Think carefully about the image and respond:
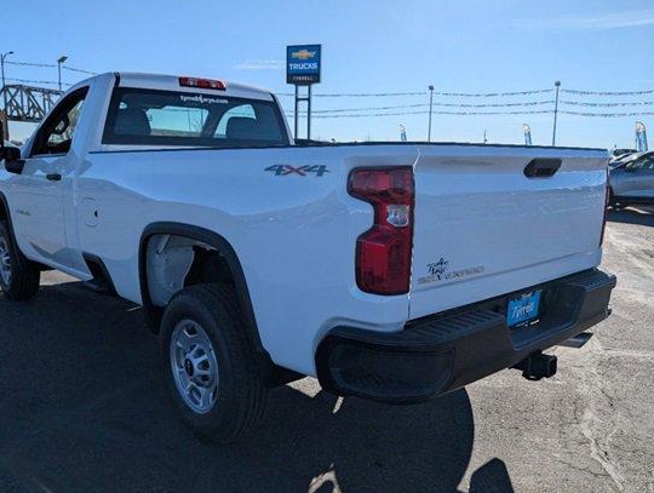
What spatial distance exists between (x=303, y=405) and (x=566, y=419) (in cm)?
166

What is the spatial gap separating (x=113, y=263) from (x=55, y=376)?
93 centimetres

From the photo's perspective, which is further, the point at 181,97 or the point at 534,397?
the point at 181,97

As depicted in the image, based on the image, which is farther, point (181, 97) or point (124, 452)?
point (181, 97)

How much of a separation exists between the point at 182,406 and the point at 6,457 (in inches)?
36.6

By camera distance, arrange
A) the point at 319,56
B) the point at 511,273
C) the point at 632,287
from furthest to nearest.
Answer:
the point at 319,56 > the point at 632,287 > the point at 511,273

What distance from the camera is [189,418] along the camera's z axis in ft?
10.8

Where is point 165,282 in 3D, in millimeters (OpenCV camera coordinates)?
(-1082, 243, 3869)

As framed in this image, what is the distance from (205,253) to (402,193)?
1.66m

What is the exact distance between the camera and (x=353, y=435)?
3.44 m

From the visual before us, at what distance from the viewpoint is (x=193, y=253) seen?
390 centimetres

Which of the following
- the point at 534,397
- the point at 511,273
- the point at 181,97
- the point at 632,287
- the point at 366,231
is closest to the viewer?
the point at 366,231

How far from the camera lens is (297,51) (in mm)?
32866

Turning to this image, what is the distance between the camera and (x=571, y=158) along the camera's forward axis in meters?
3.28

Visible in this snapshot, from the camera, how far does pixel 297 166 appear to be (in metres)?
2.57

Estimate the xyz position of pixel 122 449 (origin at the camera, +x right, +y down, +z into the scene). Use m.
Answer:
(-1.11, 1.11, 3.15)

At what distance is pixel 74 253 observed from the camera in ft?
14.9

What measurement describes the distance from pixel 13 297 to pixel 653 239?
1191cm

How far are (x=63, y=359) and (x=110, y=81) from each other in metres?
2.17

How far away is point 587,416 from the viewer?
3.77m

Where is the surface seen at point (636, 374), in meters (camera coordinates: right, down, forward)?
(2.36, 0.98, 4.53)

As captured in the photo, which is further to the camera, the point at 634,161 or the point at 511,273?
the point at 634,161

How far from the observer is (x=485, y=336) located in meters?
2.56
